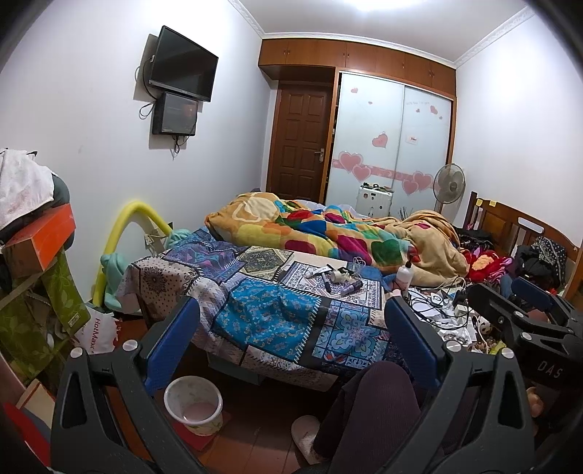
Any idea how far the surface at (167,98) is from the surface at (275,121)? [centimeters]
approximately 223 centimeters
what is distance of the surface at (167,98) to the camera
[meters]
approximately 1.07 meters
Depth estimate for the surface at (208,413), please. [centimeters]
approximately 57 centimeters
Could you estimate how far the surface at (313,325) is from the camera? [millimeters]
approximately 583 millimeters
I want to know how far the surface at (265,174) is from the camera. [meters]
approximately 3.36 meters
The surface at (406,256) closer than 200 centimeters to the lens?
yes
